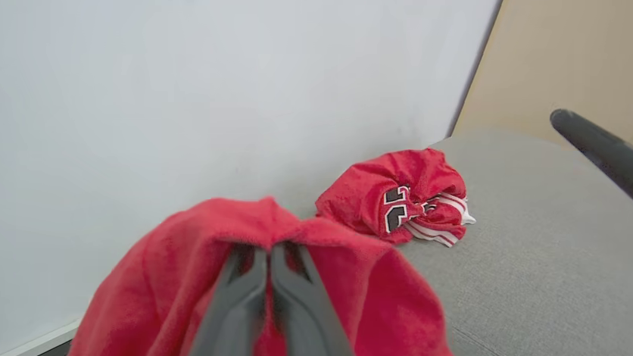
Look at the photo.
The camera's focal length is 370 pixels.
Q: From the camera, how far is the surface at (6, 282)? Give it in inches. Roughly is fine. Use a full sentence.
A: The surface at (6, 282) sits 18 in from the camera.
Q: Could you figure out which of the surface at (83, 3) and the surface at (275, 238) is farther away? Use a full sentence.
A: Of the two, the surface at (83, 3) and the surface at (275, 238), the farther is the surface at (83, 3).
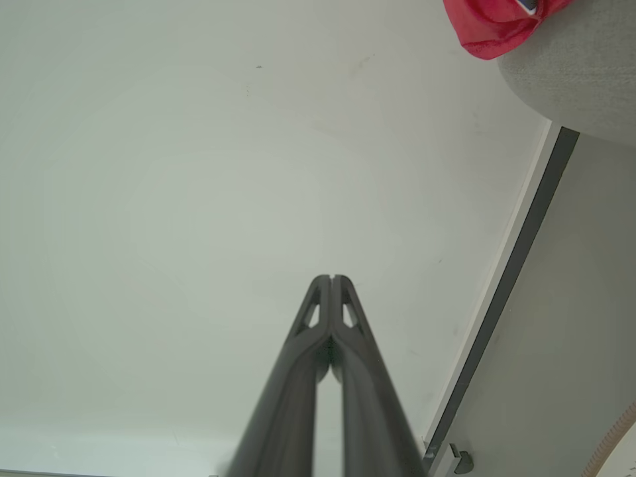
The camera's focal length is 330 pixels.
Q: From the camera, how far is the surface at (97, 25)? Give it in inches. Roughly is fine. Use a full sentence.
A: The surface at (97, 25) sits 20 in from the camera.
Q: Could you figure out which of the surface at (612, 346) and the surface at (479, 435) is farther away? Use a full sentence.
A: Of the two, the surface at (612, 346) and the surface at (479, 435), the farther is the surface at (479, 435).
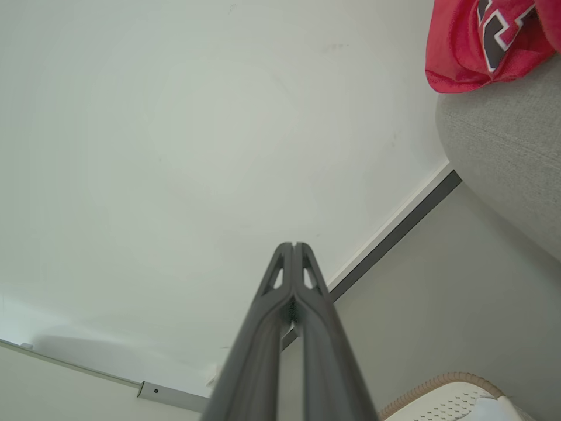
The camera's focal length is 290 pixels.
Q: From the camera, how far is the surface at (393, 37)? Give it in inches. Roughly is fine. Use a full sentence.
A: The surface at (393, 37) sits 21 in from the camera.
Q: Could you figure out which of the surface at (393, 55) and the surface at (232, 311) is farther away? Use a full sentence.
A: Of the two, the surface at (393, 55) and the surface at (232, 311), the farther is the surface at (232, 311).
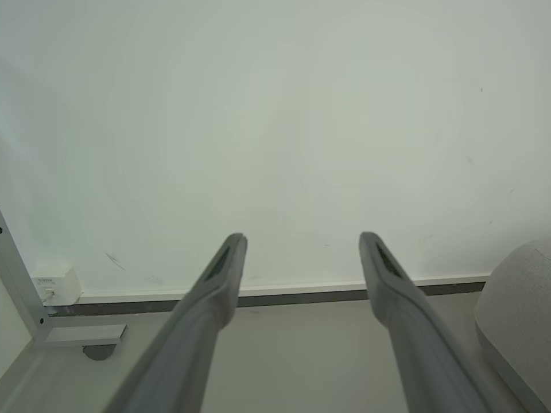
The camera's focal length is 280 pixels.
Q: From the camera, how far is the surface at (92, 231)? Give it in inches. Roughly is fine. Use a full sentence.
A: The surface at (92, 231) sits 27 in from the camera.
Q: Could you figure out which of the surface at (349, 310) and the surface at (62, 35) is farther away? Use a full sentence.
A: Of the two, the surface at (349, 310) and the surface at (62, 35), the farther is the surface at (349, 310).
